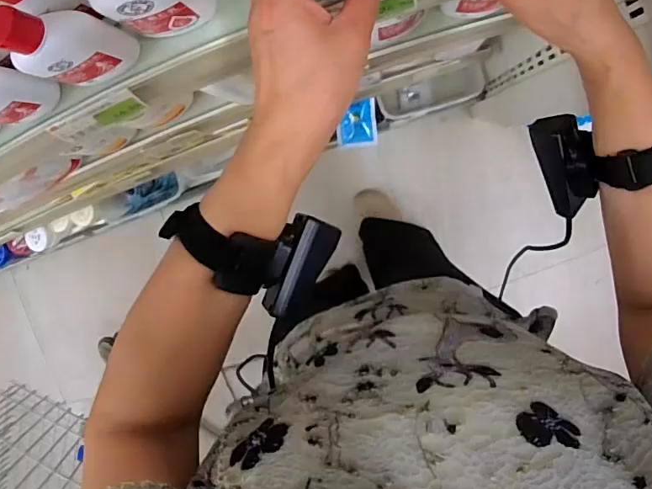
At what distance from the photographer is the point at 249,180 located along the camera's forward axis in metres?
0.28

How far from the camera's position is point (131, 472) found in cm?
27.6

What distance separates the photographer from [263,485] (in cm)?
21.8

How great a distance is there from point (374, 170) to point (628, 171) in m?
1.00

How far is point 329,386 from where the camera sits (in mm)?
278

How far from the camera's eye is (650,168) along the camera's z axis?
0.28 m

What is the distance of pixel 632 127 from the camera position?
268 millimetres

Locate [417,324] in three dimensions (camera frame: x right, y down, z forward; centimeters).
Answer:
(5.9, 5.2, 32.8)

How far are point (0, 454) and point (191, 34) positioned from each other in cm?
78.4

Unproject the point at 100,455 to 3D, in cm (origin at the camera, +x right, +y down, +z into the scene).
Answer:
(-13.5, 12.7, 27.1)

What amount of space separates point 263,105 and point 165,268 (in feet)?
0.36

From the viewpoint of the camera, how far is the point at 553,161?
0.33m

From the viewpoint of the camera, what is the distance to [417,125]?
1.22m

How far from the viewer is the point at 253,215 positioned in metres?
0.29

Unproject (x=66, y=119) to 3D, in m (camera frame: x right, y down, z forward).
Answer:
(-0.203, -0.094, 0.357)

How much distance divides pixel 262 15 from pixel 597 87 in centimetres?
20.1
